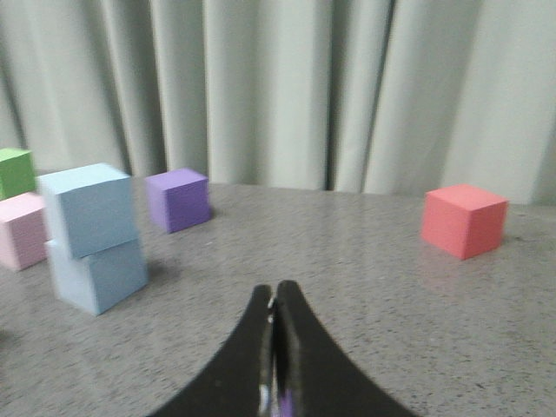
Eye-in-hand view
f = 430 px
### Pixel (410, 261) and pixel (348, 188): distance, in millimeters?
211 millimeters.

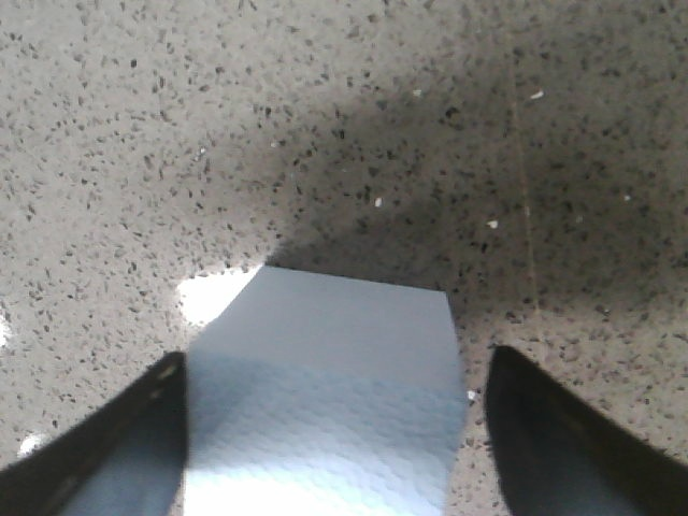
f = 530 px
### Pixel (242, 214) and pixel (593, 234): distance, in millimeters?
106 millimeters.

